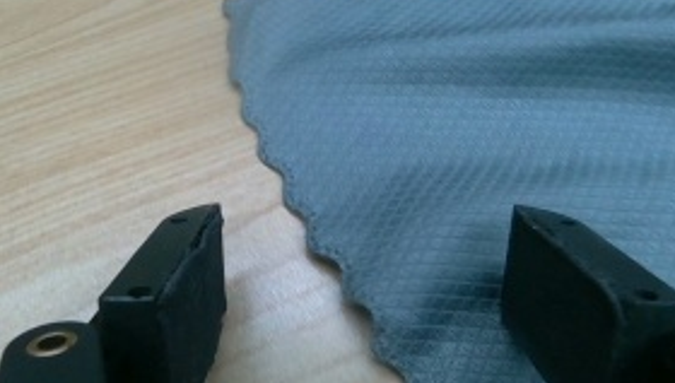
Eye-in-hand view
(1) how far is it point column 220, row 136 to point column 271, row 13
[m]
Solution: ~0.044m
(2) Which of these is closer to the viewer: point column 271, row 13 or point column 341, row 287?
Solution: point column 341, row 287
(3) I'd like the distance from the camera to point column 220, row 107. [m]
Solution: ~0.134m
